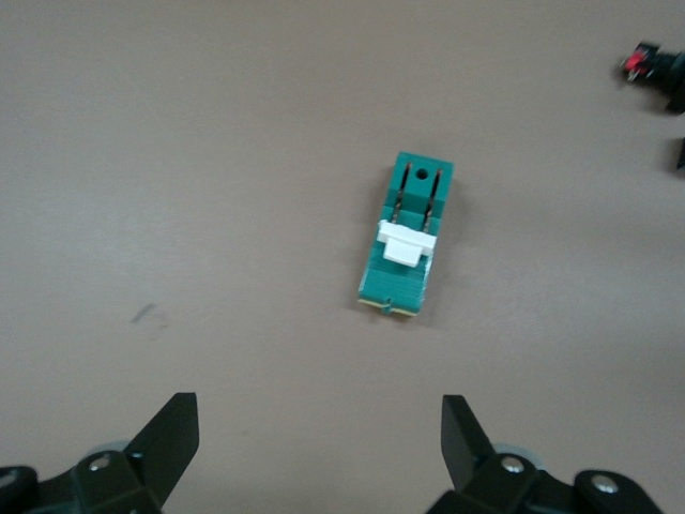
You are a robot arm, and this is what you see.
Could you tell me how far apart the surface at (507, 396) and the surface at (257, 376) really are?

~176 millimetres.

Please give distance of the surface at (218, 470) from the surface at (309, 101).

~301 millimetres.

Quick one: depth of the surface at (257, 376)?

~296 millimetres.

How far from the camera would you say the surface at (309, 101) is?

~366 millimetres.

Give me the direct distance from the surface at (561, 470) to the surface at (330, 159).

~282 millimetres.

